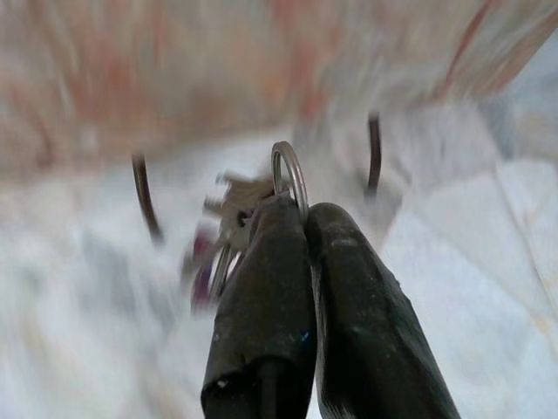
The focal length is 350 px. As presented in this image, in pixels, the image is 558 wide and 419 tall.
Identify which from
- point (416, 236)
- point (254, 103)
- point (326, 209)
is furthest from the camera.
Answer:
point (416, 236)

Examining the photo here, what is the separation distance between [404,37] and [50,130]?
0.480 m

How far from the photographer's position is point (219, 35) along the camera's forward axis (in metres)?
0.393

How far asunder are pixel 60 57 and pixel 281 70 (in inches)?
9.84

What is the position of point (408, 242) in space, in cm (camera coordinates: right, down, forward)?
(28.6, 8.2, 76.0)

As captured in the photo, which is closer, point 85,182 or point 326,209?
point 326,209

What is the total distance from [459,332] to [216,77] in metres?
0.651

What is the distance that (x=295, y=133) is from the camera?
0.861 m

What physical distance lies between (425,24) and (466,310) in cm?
55.3

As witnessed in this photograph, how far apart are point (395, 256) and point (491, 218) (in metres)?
0.249

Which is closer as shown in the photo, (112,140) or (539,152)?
(112,140)

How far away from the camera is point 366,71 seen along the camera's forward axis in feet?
1.621

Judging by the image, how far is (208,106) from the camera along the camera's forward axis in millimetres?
488

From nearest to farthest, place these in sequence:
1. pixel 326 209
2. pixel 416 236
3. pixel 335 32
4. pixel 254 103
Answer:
pixel 326 209
pixel 335 32
pixel 254 103
pixel 416 236

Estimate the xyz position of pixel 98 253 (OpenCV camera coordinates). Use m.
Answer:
(-0.375, 0.104, 0.747)

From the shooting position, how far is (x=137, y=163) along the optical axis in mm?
630

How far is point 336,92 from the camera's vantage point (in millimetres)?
521

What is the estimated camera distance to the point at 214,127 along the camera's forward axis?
530mm

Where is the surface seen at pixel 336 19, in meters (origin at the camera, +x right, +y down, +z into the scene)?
(0.070, -0.213, 0.407)

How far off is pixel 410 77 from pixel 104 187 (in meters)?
0.675

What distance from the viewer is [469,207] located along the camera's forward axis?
0.798m

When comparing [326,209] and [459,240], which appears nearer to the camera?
[326,209]

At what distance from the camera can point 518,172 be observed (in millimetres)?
835
